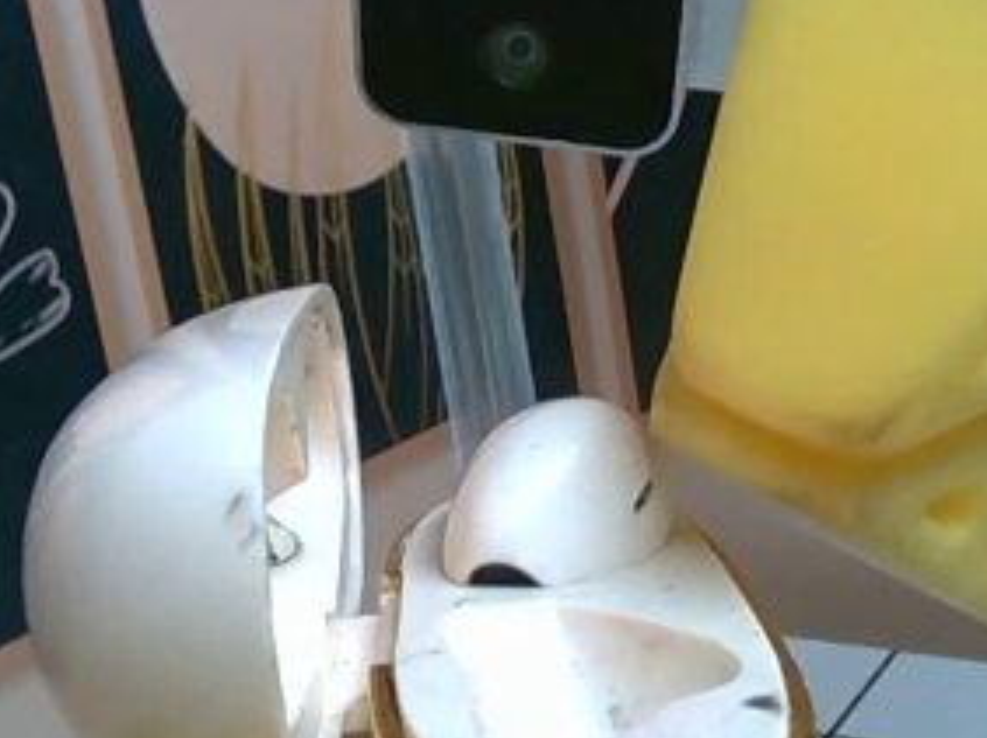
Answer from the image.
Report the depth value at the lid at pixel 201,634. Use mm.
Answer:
Maybe 64 millimetres.
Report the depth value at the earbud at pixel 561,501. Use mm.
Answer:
Maybe 86 millimetres.
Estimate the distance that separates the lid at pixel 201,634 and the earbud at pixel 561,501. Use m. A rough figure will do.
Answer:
Estimated: 0.03 metres.
